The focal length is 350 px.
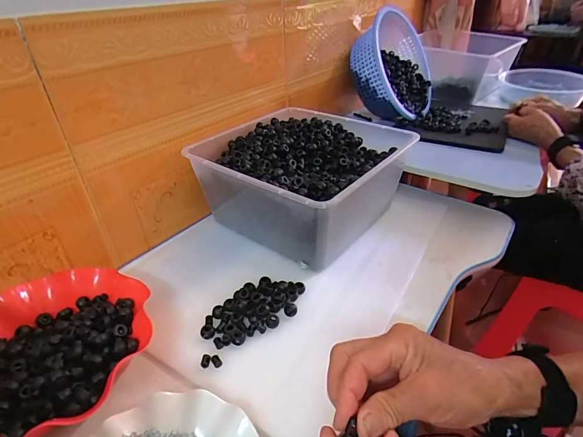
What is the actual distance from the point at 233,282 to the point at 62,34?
37.5cm

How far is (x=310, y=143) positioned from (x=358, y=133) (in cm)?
10.7

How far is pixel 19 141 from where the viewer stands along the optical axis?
412mm

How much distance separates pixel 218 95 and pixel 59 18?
0.267m

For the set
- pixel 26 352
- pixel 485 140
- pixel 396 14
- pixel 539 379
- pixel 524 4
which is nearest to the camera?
pixel 539 379

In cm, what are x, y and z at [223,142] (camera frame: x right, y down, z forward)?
(-12.5, -14.0, 64.8)

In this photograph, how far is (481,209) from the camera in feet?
2.269

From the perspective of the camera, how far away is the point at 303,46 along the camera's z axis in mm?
787

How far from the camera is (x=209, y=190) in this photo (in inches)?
23.85

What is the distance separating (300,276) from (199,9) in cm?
43.6

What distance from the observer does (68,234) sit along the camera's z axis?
49.5cm

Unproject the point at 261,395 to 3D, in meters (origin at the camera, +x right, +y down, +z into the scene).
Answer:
(-0.032, 0.190, 0.378)

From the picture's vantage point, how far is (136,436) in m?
0.338

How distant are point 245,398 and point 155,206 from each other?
0.355 meters

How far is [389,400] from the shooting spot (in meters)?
0.251

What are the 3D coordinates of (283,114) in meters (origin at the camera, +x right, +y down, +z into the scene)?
(-0.018, -0.220, 0.747)

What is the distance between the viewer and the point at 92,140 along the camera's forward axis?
481mm

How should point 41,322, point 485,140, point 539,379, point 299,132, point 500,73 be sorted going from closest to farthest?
1. point 539,379
2. point 41,322
3. point 299,132
4. point 485,140
5. point 500,73

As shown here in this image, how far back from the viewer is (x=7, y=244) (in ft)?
1.433

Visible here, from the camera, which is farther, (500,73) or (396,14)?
(500,73)

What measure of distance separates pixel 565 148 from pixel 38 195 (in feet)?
2.965

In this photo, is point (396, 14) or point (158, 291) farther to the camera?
point (396, 14)

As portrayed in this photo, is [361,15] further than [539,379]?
Yes
